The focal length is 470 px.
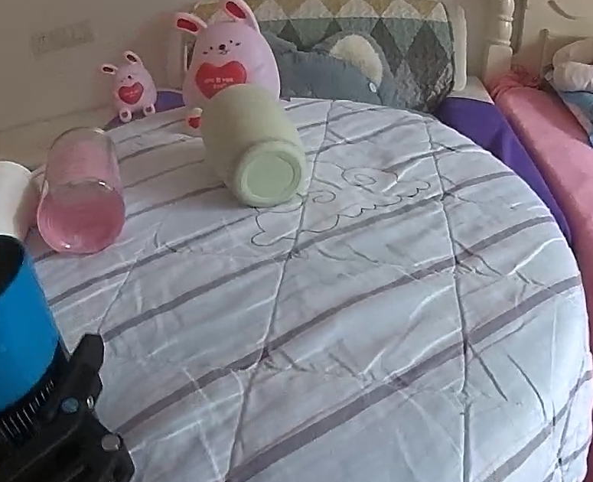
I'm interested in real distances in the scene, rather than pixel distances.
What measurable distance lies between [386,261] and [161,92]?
3.336ft

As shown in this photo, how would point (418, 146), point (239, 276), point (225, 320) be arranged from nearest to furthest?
point (225, 320)
point (239, 276)
point (418, 146)

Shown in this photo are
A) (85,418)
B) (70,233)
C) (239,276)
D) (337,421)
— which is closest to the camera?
(85,418)

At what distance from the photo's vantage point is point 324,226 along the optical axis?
0.345 metres

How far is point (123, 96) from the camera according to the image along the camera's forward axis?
102.9 centimetres

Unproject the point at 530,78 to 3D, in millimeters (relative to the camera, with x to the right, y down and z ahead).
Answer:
(650, -509, 1192)

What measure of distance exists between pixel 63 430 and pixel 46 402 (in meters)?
0.020

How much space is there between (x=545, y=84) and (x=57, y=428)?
139.7 cm

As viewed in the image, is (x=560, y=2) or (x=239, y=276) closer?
(x=239, y=276)

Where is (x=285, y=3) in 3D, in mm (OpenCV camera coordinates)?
(-29, -650, 1160)

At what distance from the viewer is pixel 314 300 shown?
27.8 centimetres

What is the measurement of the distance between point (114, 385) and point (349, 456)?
0.134m

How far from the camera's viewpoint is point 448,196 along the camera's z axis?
0.382m

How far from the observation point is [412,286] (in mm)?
283

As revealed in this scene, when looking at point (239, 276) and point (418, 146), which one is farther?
point (418, 146)

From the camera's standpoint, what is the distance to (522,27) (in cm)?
113.6

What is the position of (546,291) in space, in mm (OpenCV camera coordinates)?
(166, 25, 283)

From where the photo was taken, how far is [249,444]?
0.199 m

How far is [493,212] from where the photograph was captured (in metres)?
0.360

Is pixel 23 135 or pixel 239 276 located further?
pixel 23 135

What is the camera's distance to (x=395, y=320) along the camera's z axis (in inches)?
10.23

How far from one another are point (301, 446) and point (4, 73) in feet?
6.020

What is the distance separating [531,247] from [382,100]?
815mm
